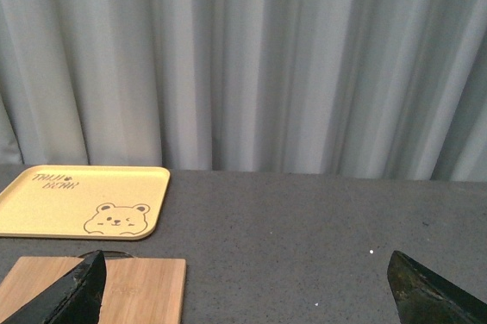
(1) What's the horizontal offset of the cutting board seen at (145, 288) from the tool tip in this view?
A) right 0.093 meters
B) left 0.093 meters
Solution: B
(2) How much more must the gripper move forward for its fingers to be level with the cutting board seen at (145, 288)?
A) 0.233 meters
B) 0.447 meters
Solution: A
